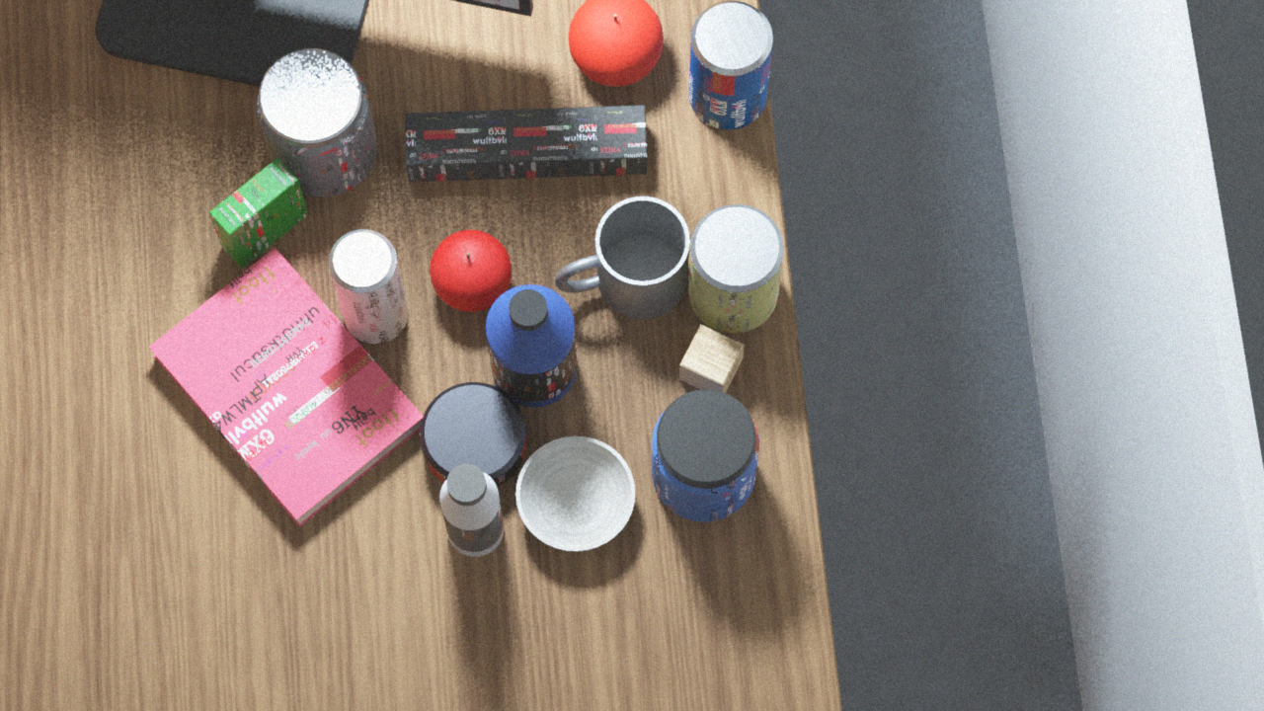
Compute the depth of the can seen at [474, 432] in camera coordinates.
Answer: Around 7.9 feet.
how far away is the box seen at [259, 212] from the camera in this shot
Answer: It's about 8.0 feet away.
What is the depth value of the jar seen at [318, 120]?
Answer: Approximately 7.9 feet.
